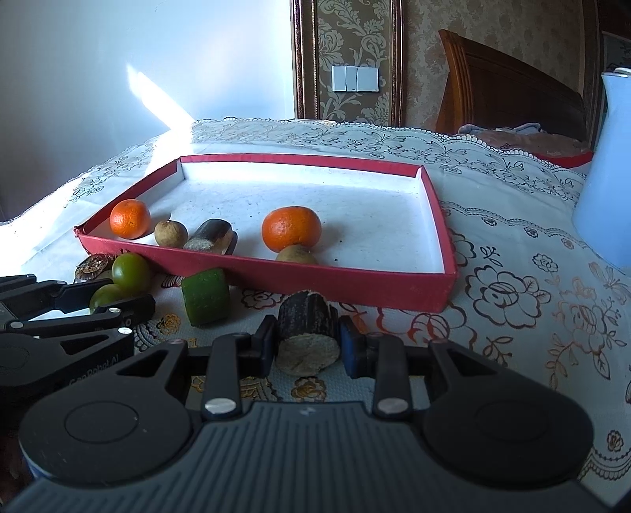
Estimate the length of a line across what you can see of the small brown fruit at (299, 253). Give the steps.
Actual span ≈ 2.2 cm
Edge pixels: (279, 252), (313, 255)
Span in the image = √((313 − 279)² + (255 − 252)²) = 34 px
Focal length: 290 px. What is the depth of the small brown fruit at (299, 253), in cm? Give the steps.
Depth = focal length × actual span ÷ span in the image = 290 × 2.2 ÷ 34 = 18.8 cm
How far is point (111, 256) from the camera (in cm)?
21.1
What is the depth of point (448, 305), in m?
0.182
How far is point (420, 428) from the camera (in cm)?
4.8
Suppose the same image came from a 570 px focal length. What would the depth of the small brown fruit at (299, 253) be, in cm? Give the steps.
Depth = focal length × actual span ÷ span in the image = 570 × 2.2 ÷ 34 = 36.9 cm
